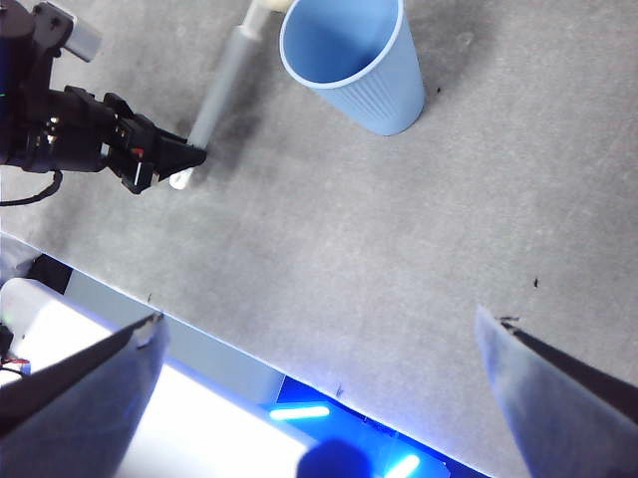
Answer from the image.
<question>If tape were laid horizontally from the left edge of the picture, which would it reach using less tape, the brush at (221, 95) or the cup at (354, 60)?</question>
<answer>the brush</answer>
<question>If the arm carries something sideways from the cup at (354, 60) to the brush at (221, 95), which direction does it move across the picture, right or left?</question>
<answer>left</answer>
